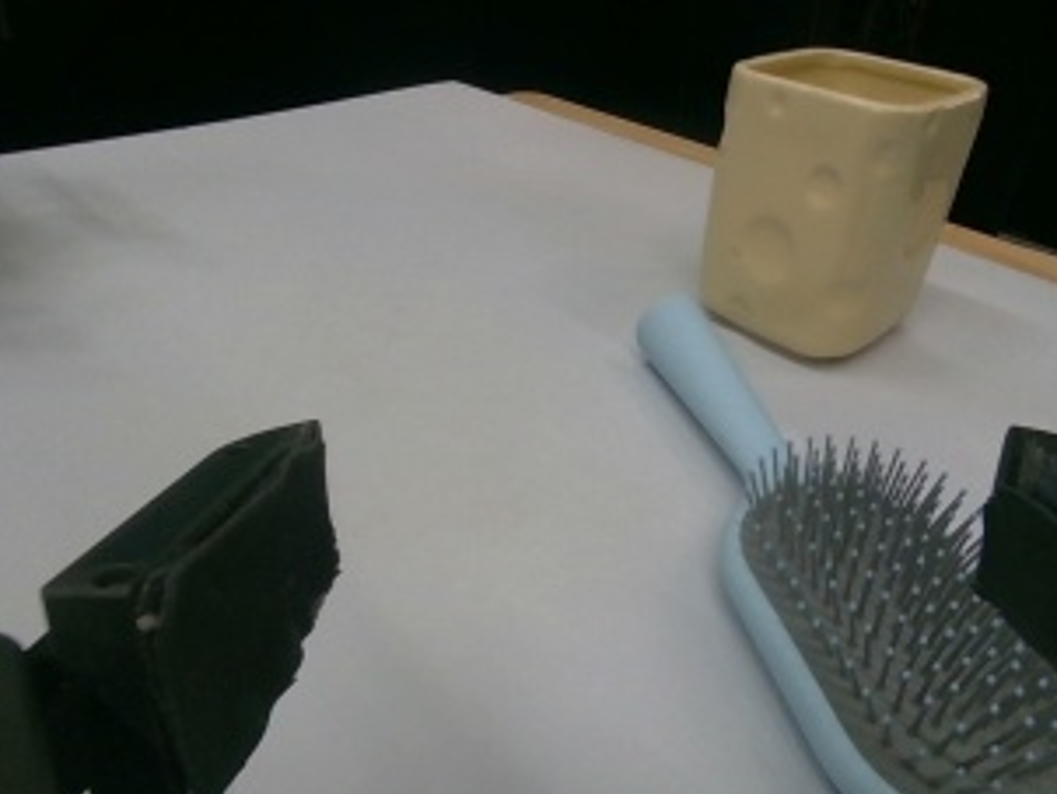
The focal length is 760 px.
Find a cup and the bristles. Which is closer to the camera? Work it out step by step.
Cup: at (841, 197), depth ≈ 28.4 cm
Bristles: at (901, 638), depth ≈ 18.6 cm
Comparison: 18.6 < 28.4
Closer: bristles
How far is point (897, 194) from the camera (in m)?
0.28
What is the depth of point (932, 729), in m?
0.17
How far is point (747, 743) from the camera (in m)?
0.19
